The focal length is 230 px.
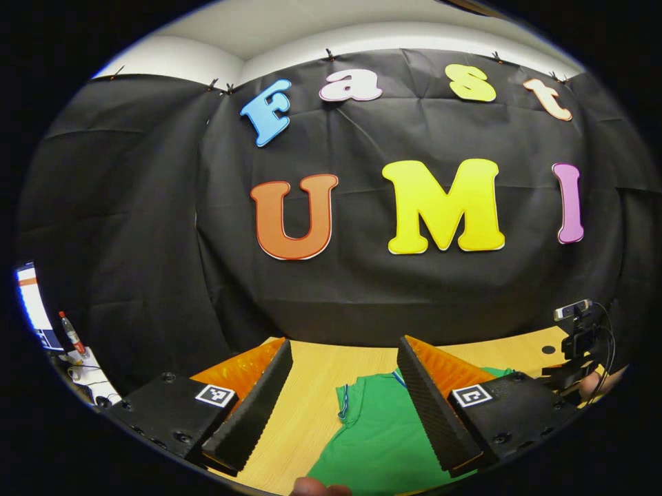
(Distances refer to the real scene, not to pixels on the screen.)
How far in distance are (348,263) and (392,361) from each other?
0.34m

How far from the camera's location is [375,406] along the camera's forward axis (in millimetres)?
343

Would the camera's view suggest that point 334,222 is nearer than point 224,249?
Yes

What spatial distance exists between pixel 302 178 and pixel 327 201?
0.14 meters

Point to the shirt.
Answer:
(373, 427)

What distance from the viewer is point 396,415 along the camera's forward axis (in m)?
0.30

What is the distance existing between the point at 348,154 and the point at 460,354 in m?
0.76

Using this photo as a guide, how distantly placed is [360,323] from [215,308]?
534mm

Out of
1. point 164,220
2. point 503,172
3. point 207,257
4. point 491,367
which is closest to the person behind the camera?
point 491,367

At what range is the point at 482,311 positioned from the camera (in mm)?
514

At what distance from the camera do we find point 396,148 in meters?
0.57

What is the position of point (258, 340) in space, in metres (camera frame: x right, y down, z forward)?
(-0.288, 0.405, 0.758)

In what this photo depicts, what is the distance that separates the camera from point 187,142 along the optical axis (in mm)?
664

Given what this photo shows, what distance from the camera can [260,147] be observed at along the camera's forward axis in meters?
0.73

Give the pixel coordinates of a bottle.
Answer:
[73, 333]

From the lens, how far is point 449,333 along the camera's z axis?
0.56 m

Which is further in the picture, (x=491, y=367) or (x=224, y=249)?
(x=224, y=249)

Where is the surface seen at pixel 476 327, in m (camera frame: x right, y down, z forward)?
(0.439, 0.278, 0.527)

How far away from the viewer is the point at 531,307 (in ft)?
1.50
